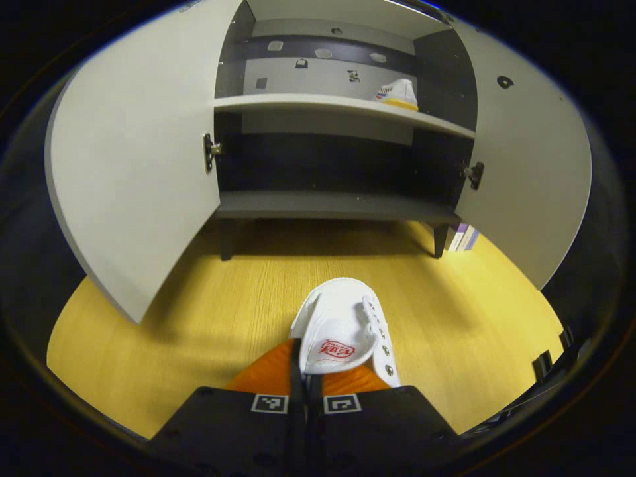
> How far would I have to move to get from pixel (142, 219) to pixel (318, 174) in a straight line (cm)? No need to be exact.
43 cm
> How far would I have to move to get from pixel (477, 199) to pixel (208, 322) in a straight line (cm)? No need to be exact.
52 cm
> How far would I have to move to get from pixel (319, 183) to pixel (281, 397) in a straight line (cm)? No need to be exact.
44 cm
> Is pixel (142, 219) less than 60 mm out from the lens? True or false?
false
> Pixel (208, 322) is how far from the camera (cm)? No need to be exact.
27 cm
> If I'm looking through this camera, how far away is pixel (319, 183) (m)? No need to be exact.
0.45 m
